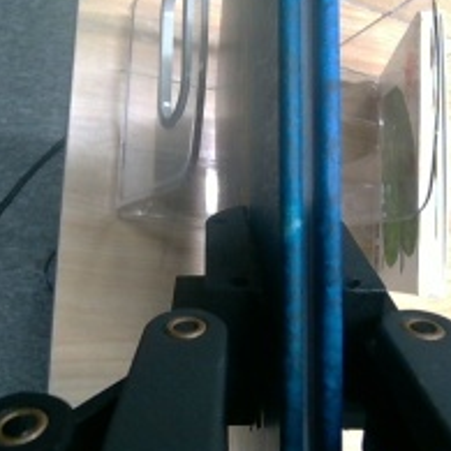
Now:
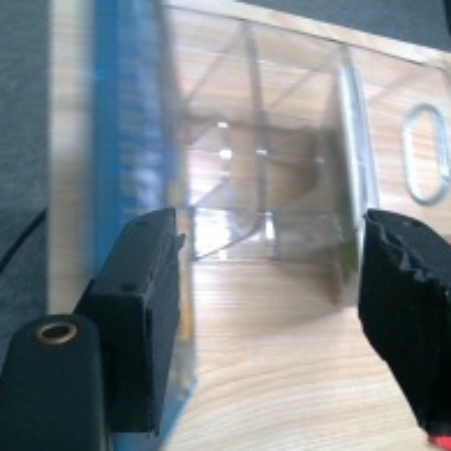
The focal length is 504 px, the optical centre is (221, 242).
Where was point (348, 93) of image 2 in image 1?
[427, 46]
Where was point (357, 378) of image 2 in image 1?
hidden
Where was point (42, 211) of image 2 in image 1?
[58, 143]
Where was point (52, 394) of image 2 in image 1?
on the gripper
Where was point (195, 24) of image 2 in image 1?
out of view
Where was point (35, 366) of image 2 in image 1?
on the gripper
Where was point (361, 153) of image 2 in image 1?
[436, 120]
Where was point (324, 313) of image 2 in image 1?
hidden
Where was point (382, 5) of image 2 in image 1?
out of view
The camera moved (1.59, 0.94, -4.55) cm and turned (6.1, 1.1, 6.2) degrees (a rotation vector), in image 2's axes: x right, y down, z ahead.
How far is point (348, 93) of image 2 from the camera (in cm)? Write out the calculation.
In image 1: (427, 46)
Lens distortion: small
Corrected for the turn = (427, 46) rotated by (-6.1, -1.1, -6.2) degrees = (390, 87)
Parallax in x = 390 − 348 = 42 px
Pixels from centre = 390 − 221 = 169 px
Depth = (focal length × move right − pixels from centre × move ahead) ÷ parallax = (504 × 1.59 − 169 × (-4.55)) ÷ 42 = (801.36 − (-768.95)) ÷ 42 = 1570.31 ÷ 42 = 37.4 cm
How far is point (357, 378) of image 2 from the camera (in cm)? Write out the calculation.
In image 1: hidden, so can't triangulate
Depth by eye ≈ 46.9 cm
